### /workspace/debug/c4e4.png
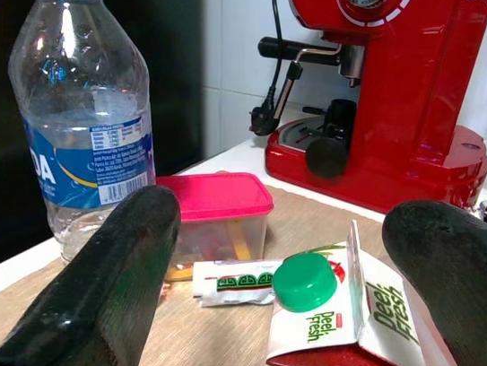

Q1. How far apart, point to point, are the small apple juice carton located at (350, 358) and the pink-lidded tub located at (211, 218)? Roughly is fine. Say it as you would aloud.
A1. One hundred forty-five millimetres

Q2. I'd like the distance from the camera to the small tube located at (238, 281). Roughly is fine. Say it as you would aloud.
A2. Two hundred forty-eight millimetres

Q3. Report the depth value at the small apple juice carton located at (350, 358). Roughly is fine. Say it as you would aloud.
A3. One hundred thirty-eight millimetres

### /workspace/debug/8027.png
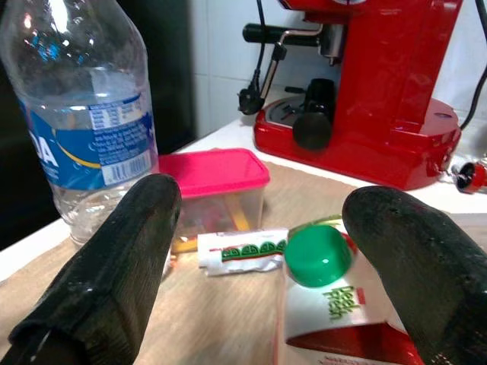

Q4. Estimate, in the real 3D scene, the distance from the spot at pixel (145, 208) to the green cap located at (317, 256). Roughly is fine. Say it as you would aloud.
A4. Eighty-four millimetres

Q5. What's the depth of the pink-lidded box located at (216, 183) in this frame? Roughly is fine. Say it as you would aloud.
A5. Two hundred thirty-two millimetres

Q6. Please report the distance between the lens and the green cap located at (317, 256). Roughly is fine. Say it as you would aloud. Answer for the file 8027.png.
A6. One hundred thirty-one millimetres

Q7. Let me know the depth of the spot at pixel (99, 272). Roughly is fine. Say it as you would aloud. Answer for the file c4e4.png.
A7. Sixty-three millimetres

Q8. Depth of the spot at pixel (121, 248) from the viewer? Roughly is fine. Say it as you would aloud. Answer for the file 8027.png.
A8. Sixty-two millimetres

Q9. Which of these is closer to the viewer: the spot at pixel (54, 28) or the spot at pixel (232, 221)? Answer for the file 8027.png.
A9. The spot at pixel (54, 28)

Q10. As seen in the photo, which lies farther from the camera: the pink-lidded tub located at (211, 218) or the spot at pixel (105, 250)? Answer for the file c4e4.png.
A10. The pink-lidded tub located at (211, 218)

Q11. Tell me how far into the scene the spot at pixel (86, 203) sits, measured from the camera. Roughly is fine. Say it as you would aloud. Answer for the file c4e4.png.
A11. One hundred ninety-three millimetres

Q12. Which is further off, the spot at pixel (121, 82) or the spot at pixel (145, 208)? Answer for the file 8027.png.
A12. The spot at pixel (121, 82)

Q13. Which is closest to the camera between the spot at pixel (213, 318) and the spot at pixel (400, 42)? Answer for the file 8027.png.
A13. The spot at pixel (213, 318)

